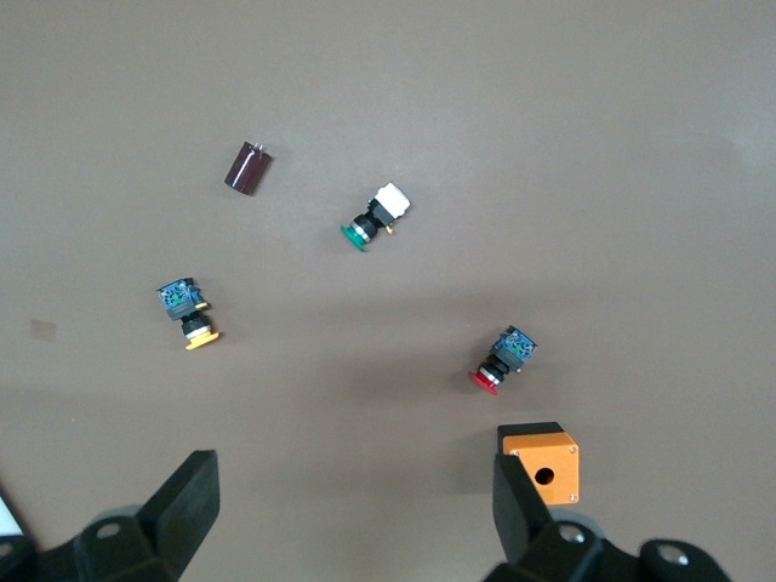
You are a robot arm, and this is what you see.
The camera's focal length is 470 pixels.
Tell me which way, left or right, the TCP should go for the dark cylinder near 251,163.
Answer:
Left
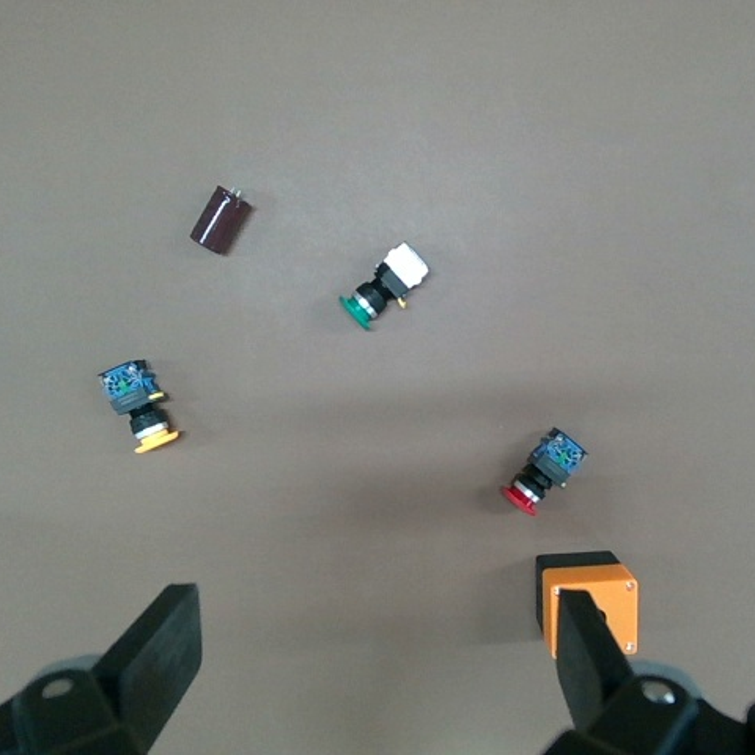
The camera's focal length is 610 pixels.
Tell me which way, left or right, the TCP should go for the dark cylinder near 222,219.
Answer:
Left
